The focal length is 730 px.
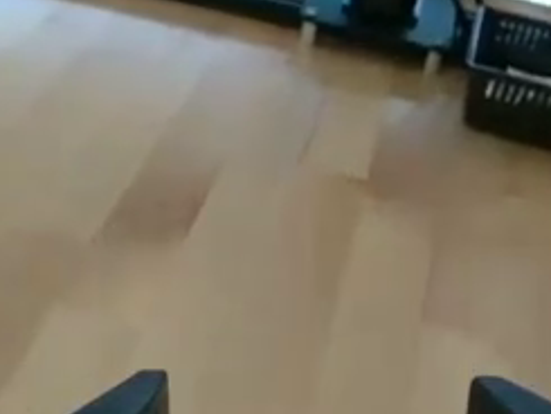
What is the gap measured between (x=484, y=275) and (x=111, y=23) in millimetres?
364

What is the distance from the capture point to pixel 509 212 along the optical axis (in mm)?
484

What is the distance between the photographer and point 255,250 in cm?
42.0

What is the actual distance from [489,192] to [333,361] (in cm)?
19.6

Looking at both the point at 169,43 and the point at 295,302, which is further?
the point at 169,43

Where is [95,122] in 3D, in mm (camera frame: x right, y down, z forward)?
(-122, -56, 496)

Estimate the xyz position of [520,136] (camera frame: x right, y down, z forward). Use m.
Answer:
(0.179, -0.051, 0.547)

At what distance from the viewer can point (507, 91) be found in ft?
1.733

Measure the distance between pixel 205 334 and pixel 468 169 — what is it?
24.4cm

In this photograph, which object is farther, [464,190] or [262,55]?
[262,55]

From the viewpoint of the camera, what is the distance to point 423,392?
0.357 meters

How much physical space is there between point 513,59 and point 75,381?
441mm

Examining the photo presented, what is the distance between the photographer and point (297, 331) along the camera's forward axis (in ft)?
1.235

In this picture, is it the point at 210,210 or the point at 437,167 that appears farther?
the point at 437,167

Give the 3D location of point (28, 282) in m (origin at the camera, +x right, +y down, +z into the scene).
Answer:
(-0.130, 0.040, 0.375)

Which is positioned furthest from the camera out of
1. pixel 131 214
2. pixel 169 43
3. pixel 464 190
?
pixel 169 43

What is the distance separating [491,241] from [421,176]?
70 mm

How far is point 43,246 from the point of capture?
1.301 ft

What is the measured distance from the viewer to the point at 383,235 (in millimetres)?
448

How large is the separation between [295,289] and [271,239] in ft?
0.136

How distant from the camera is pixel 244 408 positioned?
333 millimetres

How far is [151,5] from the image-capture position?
25.28 inches

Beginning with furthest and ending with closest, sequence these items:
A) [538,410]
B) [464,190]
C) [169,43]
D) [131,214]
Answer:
[169,43] > [464,190] > [131,214] > [538,410]
